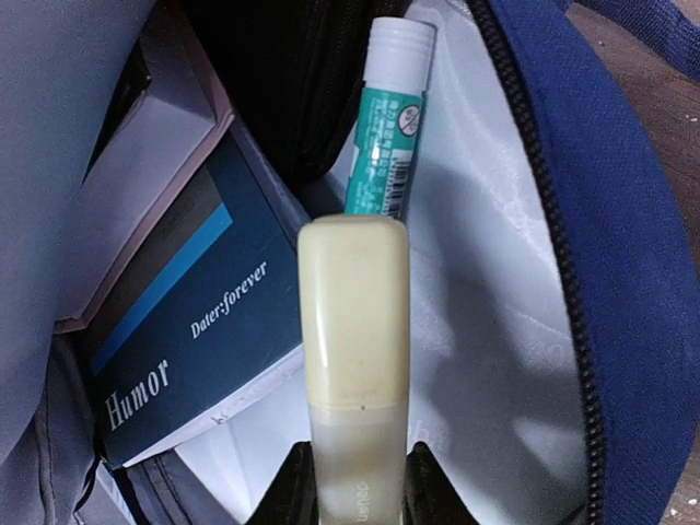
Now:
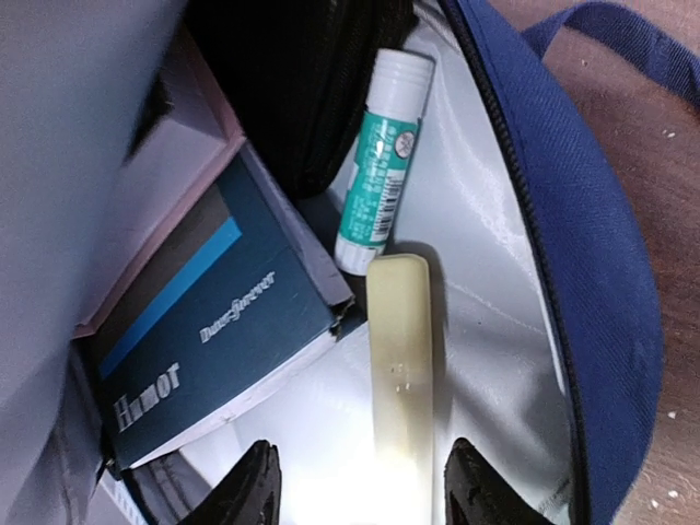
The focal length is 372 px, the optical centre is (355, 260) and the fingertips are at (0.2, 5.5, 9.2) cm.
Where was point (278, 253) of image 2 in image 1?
[271, 241]
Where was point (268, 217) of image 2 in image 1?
[262, 202]
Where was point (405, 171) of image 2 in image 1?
[412, 151]
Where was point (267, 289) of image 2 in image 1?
[259, 281]
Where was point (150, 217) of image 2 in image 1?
[138, 203]
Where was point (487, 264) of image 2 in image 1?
[503, 256]
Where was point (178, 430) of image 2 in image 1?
[169, 430]
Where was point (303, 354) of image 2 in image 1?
[297, 353]
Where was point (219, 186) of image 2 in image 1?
[210, 169]
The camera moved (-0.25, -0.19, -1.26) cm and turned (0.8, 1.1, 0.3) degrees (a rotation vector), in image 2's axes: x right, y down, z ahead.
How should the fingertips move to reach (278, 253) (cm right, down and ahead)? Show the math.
In image 1: (271, 241)
Lens distortion: small
Without the rotation = (271, 241) rotated by (-0.8, -1.1, -0.3) degrees = (263, 247)
Parallax in x = 263 − 278 = -15 px
Pixels from centre = 263 − 355 = -92 px
Depth = (focal length × move right − pixels from centre × move ahead) ÷ parallax = (372 × (-0.25) − (-92) × (-1.26)) ÷ (-15) = (-93 − 115.92) ÷ (-15) = -208.92 ÷ (-15) = 13.9 cm
Right of the camera = (x − centre x) × depth ÷ focal length = (278 − 355) × 13.9 ÷ 372 = -2.9 cm
Down from the camera = (y − centre y) × depth ÷ focal length = (253 − 260) × 13.9 ÷ 372 = -0.3 cm
Offset = (right, down, depth) − fingertips = (-2.9, -0.3, 13.9) − (0.2, 5.5, 9.2) = (-3.1, -5.8, 4.7) cm
Would the fingertips close on that exact spot? no
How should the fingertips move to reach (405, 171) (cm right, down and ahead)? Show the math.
In image 1: (412, 151)
Lens distortion: too large to triangulate
Depth by eye ≈ 14.0 cm
Right of the camera = (x − centre x) × depth ÷ focal length = (405 − 355) × 14.0 ÷ 372 = 1.9 cm
Down from the camera = (y − centre y) × depth ÷ focal length = (171 − 260) × 14.0 ÷ 372 = -3.3 cm
Offset = (right, down, depth) − fingertips = (1.9, -3.3, 14.0) − (0.2, 5.5, 9.2) = (1.7, -8.8, 4.8) cm
Would the fingertips close on that exact spot? no
